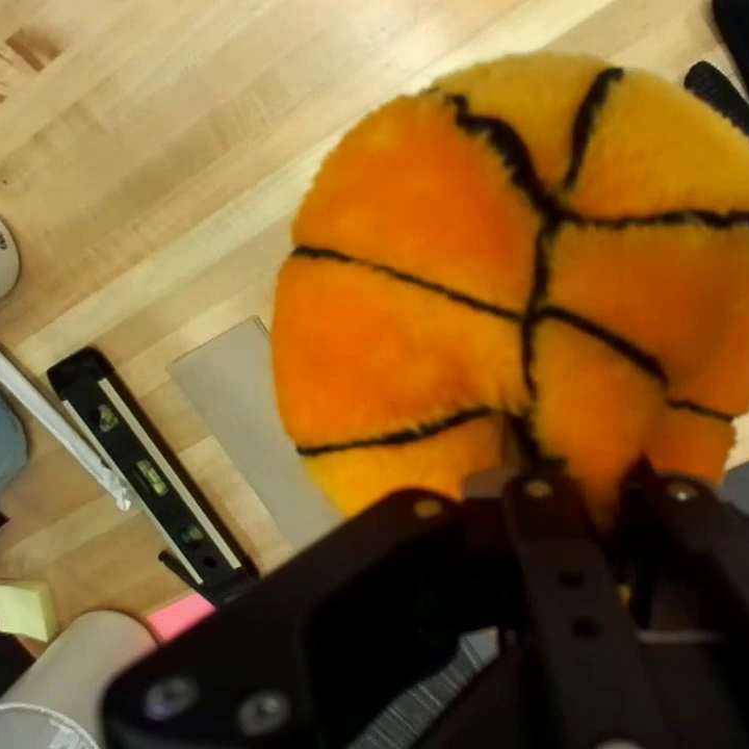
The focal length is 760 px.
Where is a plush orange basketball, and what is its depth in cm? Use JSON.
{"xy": [528, 282], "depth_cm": 13.9}
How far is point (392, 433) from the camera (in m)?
0.148
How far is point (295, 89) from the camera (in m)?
0.471
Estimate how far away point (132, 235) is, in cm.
51.7
